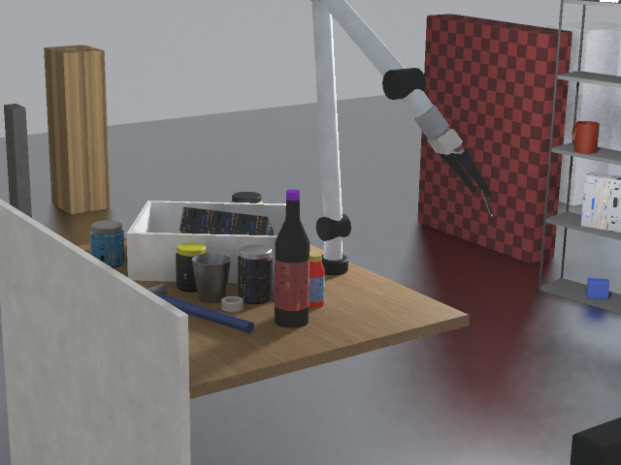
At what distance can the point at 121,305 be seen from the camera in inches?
92.87

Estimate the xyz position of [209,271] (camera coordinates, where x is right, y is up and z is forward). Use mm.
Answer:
(-232, -90, 2627)

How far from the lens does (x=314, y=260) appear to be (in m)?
2.617

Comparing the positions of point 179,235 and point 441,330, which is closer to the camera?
point 441,330

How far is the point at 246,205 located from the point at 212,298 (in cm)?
45.0

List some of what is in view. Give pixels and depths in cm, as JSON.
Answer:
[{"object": "jar", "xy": [108, 242], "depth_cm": 286.6}]

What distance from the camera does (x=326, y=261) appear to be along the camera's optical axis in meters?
2.864

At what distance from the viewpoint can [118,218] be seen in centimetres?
549.4

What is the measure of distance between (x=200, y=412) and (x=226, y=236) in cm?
91.8

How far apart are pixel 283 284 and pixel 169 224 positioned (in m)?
0.664

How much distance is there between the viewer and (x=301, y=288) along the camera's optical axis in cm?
250.2

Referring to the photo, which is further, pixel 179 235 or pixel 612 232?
pixel 612 232

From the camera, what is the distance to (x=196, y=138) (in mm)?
7249

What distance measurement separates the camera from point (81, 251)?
252.3 cm

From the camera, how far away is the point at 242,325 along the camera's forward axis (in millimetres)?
2484

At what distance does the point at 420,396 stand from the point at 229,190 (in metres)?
2.626

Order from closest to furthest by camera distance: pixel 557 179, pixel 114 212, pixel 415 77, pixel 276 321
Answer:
pixel 415 77, pixel 276 321, pixel 557 179, pixel 114 212

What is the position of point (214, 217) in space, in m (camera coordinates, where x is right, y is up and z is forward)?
(-0.237, 0.037, 2.856)
